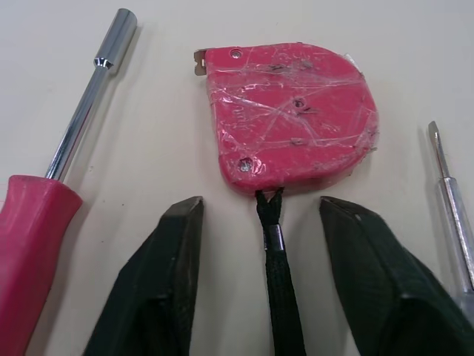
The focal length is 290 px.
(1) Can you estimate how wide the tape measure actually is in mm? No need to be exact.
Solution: About 57 mm, judging by the image.
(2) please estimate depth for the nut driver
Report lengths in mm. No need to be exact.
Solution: Roughly 109 mm.
